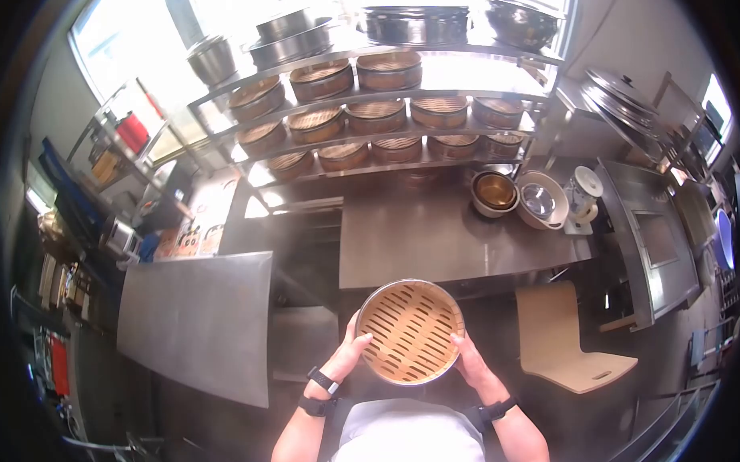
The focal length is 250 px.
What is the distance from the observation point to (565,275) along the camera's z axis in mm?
1202

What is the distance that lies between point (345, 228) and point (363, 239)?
15.6 cm

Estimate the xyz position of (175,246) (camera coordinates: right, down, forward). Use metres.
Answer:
(-1.088, 0.085, 1.058)

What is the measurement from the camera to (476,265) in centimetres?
205.0

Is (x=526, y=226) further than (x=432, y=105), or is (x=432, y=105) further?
(x=526, y=226)

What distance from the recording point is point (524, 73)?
694 millimetres

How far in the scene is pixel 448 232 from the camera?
1.60 meters

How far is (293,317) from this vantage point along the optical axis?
63.94 inches

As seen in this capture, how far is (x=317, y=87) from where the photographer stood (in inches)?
24.58

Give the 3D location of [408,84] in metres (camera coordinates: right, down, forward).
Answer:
(0.113, -0.441, 0.641)

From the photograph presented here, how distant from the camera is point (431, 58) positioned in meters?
0.71

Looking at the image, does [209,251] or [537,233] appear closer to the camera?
[537,233]

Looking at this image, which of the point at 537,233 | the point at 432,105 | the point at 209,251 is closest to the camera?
the point at 432,105

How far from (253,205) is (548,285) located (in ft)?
5.14

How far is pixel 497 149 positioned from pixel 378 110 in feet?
1.63

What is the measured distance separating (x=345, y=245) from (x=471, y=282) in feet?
2.47

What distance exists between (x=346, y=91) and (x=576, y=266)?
5.148 ft

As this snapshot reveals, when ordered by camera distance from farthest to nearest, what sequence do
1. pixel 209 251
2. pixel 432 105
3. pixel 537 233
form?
pixel 209 251 > pixel 537 233 > pixel 432 105

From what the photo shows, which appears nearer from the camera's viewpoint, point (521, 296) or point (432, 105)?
point (432, 105)

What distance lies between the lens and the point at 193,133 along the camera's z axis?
1.03 meters

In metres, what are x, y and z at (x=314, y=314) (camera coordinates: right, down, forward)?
(-0.408, 0.612, 1.705)

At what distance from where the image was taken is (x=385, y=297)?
0.49 m

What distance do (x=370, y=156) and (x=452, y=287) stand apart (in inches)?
27.85
